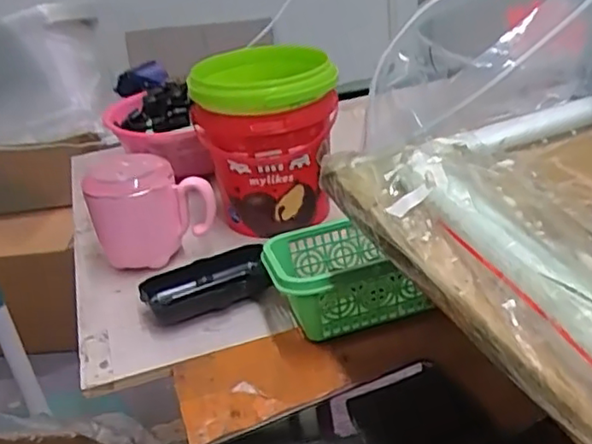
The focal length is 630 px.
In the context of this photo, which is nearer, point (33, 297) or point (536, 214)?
point (536, 214)

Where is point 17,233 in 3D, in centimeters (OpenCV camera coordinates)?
(-67.2, 2.8, 151.0)

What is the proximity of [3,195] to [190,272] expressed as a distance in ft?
3.013

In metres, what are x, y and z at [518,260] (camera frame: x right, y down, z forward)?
(0.092, 0.016, 0.257)

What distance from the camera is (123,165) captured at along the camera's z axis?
538 mm

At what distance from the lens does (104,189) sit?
20.77 inches

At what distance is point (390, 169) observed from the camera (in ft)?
1.193

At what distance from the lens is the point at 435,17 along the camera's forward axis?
21.30 inches

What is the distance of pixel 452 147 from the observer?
363mm

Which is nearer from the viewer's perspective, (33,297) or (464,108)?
(464,108)

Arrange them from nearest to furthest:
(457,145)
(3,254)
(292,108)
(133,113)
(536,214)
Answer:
(536,214) < (457,145) < (292,108) < (133,113) < (3,254)

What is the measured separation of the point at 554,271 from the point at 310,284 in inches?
7.78

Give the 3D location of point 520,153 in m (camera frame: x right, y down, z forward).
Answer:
(0.133, -0.041, 0.370)

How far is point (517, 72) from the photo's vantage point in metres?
0.446

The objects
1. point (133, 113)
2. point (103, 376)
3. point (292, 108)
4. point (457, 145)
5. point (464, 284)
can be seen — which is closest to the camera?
point (464, 284)

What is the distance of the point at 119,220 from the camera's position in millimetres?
538

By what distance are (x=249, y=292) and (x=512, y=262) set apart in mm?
288

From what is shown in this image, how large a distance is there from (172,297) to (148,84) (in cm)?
43.6

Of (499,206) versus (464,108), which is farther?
(464,108)

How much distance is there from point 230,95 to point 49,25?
4.182ft

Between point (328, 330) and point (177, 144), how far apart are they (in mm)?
318

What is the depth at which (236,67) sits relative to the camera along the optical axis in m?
0.607

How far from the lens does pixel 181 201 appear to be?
0.547 m
